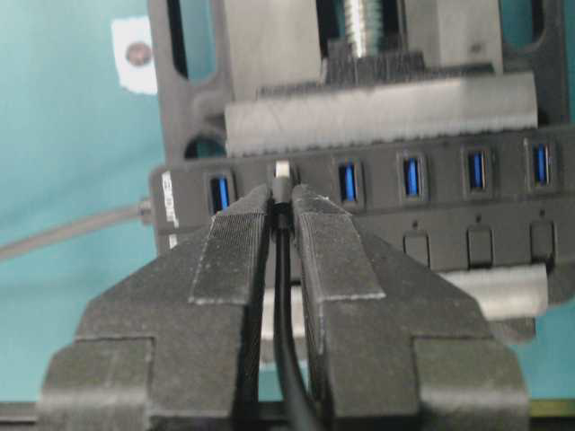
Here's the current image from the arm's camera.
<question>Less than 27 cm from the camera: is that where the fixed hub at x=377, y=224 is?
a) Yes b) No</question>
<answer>a</answer>
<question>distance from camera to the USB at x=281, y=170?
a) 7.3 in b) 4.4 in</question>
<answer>a</answer>
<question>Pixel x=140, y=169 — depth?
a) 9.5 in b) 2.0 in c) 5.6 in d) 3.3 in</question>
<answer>a</answer>
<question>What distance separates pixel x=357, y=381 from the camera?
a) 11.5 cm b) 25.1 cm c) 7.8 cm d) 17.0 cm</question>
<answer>c</answer>
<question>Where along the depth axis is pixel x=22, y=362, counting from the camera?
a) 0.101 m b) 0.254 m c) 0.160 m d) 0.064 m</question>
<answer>b</answer>
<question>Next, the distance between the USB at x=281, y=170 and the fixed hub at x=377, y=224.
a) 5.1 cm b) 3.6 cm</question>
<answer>b</answer>
